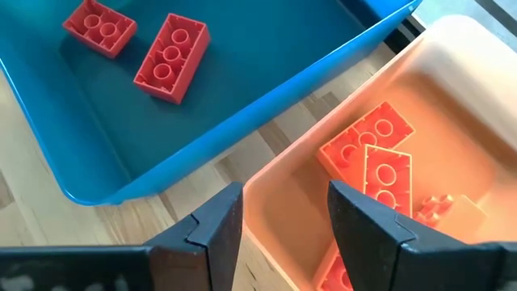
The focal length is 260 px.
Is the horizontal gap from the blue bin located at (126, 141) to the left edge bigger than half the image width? no
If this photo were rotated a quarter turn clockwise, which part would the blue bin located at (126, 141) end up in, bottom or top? top
